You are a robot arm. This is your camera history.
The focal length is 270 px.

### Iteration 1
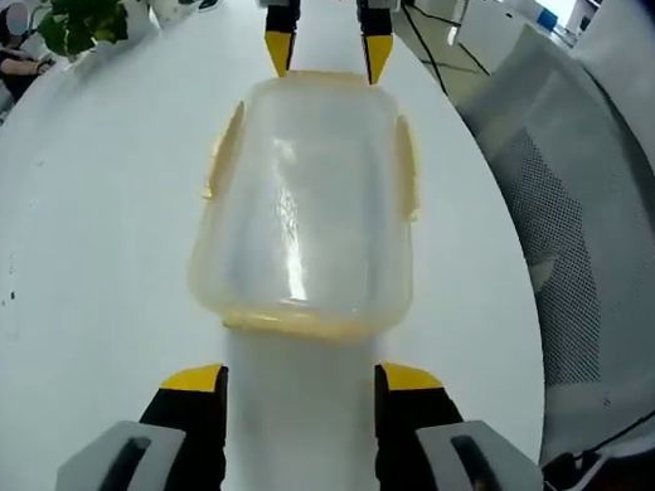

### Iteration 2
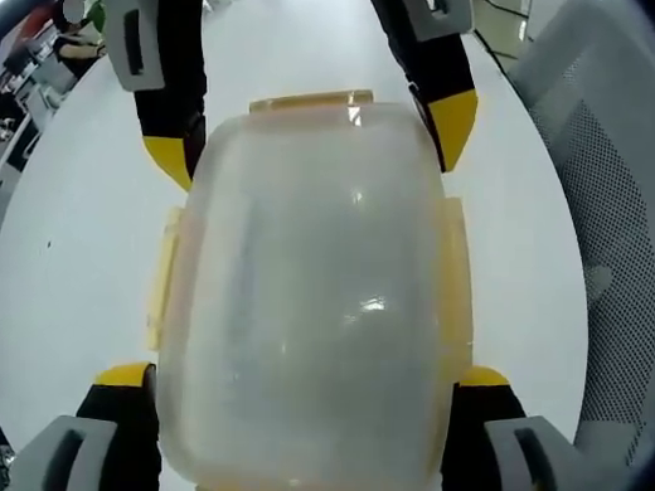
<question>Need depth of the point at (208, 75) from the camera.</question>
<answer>0.267 m</answer>
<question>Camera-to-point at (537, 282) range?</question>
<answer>0.134 m</answer>
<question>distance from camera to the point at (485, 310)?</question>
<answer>0.136 m</answer>
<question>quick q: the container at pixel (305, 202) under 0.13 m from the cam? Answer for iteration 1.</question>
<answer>nope</answer>
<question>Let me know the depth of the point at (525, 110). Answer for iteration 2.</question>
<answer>0.180 m</answer>
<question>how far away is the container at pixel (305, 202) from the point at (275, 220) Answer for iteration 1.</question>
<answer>0.028 m</answer>
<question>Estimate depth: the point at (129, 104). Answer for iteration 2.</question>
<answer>0.299 m</answer>
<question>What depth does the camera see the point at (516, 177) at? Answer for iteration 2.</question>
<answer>0.159 m</answer>
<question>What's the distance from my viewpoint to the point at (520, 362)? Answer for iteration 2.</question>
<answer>0.120 m</answer>
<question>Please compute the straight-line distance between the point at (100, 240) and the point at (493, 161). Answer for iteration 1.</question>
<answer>0.450 m</answer>
